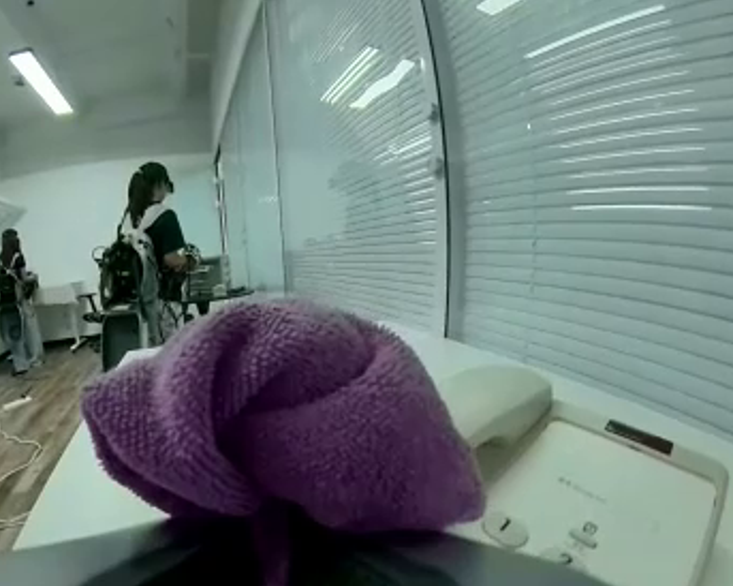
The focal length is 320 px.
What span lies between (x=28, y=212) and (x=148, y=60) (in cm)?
245.4

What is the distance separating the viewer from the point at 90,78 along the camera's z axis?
262.5cm

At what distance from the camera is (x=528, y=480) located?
0.139 meters

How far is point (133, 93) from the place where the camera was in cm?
326.6

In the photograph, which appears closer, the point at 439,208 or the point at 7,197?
the point at 439,208

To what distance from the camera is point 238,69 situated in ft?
6.832

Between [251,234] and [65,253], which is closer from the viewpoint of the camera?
[251,234]

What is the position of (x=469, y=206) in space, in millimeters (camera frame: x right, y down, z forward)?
(188, -157, 602)

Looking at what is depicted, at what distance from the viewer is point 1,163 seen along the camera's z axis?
237.2 cm

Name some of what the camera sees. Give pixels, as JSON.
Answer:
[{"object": "cloth", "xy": [291, 407]}, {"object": "telephone", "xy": [620, 510]}]

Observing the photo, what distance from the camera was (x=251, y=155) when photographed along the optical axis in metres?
2.043

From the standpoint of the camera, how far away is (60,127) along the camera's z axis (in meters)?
2.794

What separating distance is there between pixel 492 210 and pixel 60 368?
3.692m

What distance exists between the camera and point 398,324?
2.571ft

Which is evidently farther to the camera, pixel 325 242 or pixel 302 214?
pixel 302 214

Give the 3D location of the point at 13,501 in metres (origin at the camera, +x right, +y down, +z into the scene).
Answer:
(-1.507, 0.915, 0.677)

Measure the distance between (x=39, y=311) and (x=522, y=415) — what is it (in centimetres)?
475.5

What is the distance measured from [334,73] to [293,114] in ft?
1.383
